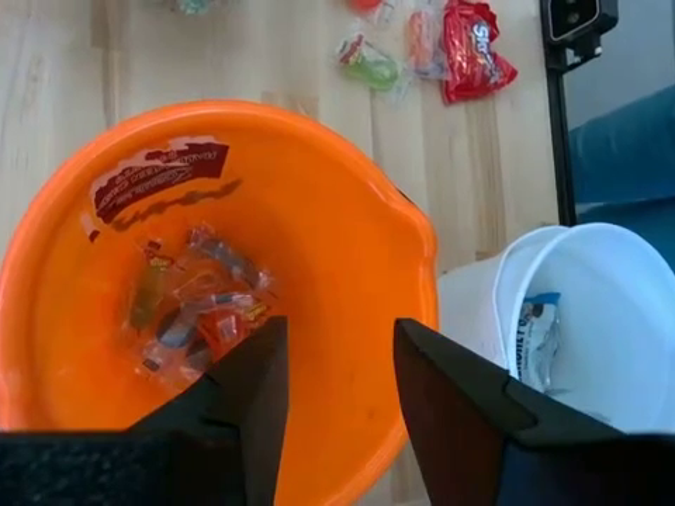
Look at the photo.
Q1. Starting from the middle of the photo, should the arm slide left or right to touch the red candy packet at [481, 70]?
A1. right

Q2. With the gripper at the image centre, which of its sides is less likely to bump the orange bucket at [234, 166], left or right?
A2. right

